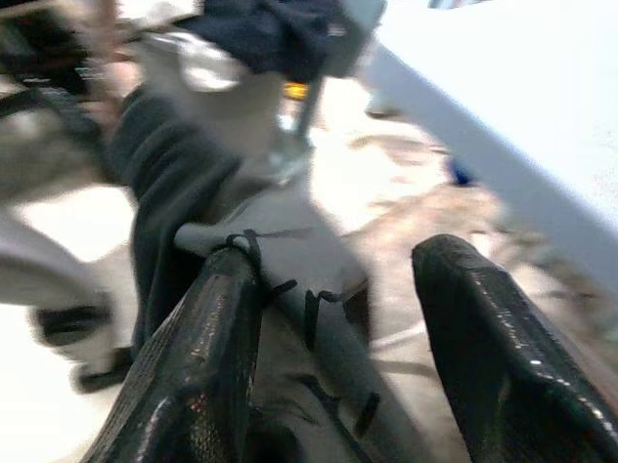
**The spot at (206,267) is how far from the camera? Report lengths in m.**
0.080 metres.

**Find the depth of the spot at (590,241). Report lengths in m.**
0.233 metres or so.

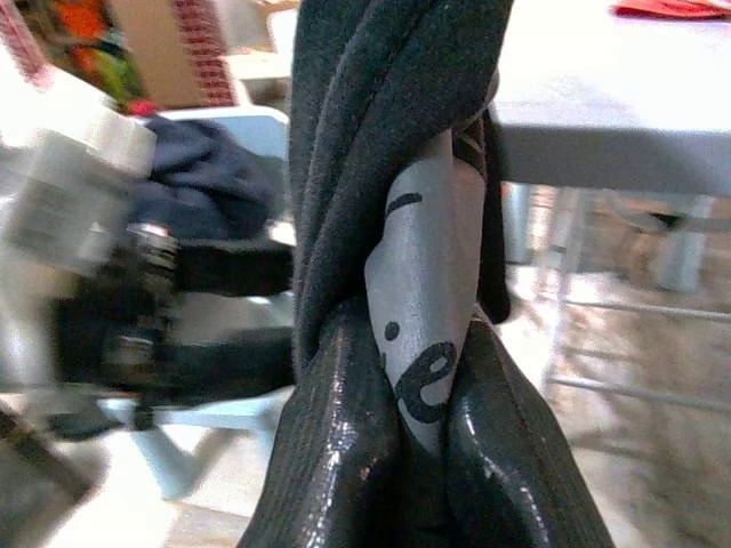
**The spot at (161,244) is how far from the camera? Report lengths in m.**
0.168 metres.

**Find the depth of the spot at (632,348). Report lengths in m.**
0.976 metres or so.

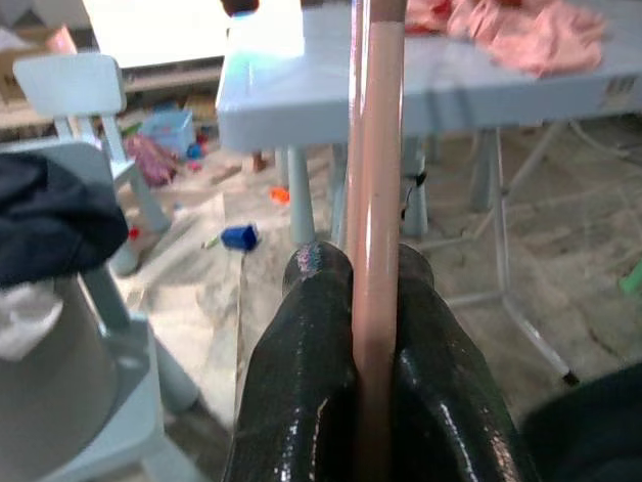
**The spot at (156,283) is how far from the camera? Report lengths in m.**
1.281 metres.

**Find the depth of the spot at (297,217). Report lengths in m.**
1.313 metres or so.

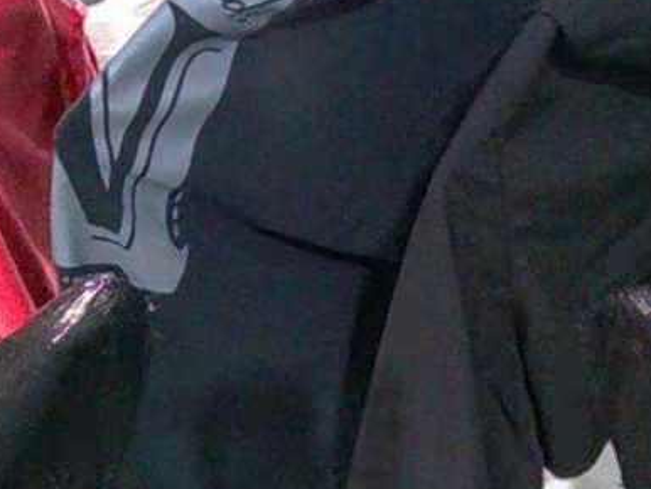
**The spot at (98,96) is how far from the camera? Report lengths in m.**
0.316 metres.

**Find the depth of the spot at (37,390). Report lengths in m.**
0.070 metres or so.

